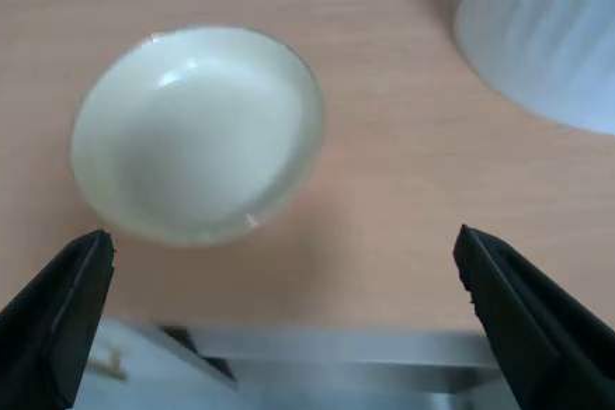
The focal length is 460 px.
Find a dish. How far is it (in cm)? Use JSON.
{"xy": [198, 134], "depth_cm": 28.0}
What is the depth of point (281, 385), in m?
0.878
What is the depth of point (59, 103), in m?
0.311
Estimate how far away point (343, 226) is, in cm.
24.3
